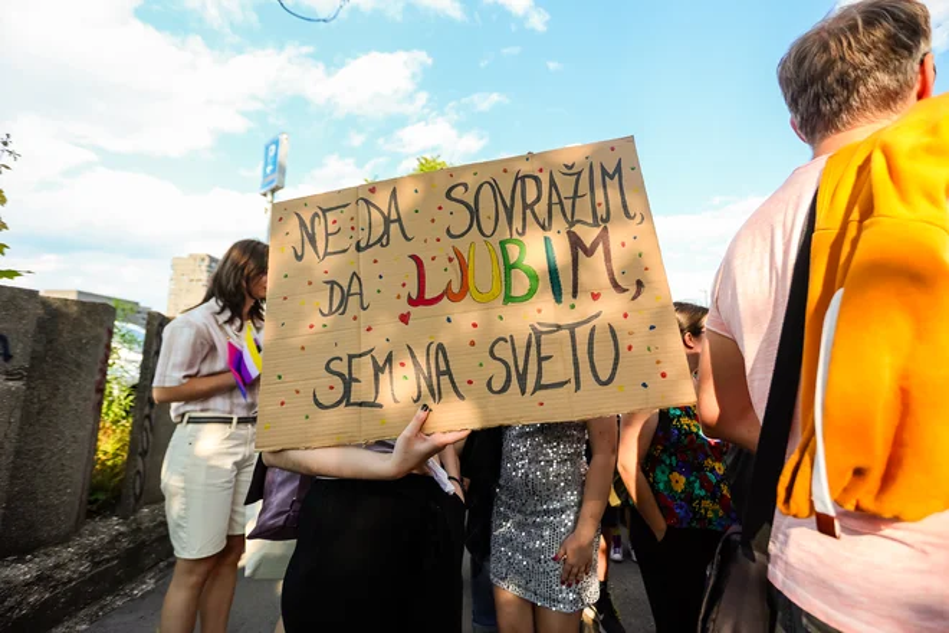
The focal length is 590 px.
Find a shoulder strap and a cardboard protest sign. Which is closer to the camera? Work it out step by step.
Shoulder strap: pixel (780, 399), depth ≈ 86.5 cm
Cardboard protest sign: pixel (469, 302), depth ≈ 117.5 cm
Depths: 86.5 < 117.5
Closer: shoulder strap
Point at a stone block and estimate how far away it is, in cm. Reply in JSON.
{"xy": [147, 429], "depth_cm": 287.7}
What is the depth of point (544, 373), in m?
1.130
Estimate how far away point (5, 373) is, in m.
1.992
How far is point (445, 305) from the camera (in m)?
1.179
